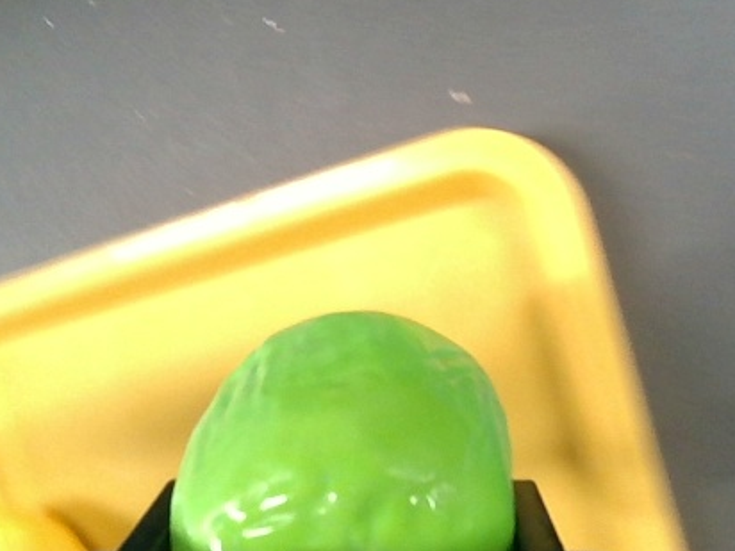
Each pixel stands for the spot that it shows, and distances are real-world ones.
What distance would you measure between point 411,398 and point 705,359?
154mm

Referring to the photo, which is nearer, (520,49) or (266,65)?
(520,49)

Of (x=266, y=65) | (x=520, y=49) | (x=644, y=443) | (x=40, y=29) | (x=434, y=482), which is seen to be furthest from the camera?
(x=40, y=29)

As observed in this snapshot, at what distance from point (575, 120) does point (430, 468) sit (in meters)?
0.161

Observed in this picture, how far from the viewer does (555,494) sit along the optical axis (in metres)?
0.265

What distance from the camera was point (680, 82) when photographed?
0.235 metres

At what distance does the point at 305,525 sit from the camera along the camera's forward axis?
0.122 meters

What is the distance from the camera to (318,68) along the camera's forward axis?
0.269 m

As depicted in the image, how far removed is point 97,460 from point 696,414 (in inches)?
10.27

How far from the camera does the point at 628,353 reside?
251 millimetres

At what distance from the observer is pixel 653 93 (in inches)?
9.34

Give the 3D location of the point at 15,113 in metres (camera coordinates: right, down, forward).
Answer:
(-0.157, -0.073, 0.310)

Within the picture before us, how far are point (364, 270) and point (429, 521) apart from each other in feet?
0.521

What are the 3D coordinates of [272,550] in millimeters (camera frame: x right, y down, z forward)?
(-17, 48, 122)

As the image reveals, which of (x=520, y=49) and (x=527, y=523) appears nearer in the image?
(x=527, y=523)

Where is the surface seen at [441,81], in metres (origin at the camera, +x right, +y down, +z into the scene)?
(0.028, -0.073, 0.257)

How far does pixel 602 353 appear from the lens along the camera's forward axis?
225mm

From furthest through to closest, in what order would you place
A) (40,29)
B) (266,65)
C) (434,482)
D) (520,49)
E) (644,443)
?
1. (40,29)
2. (266,65)
3. (520,49)
4. (644,443)
5. (434,482)

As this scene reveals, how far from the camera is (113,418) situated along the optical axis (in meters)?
0.319

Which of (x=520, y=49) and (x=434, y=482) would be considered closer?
(x=434, y=482)

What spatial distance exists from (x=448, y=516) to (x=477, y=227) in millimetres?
151

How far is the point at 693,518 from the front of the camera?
0.831 ft

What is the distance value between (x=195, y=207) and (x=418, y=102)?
104mm
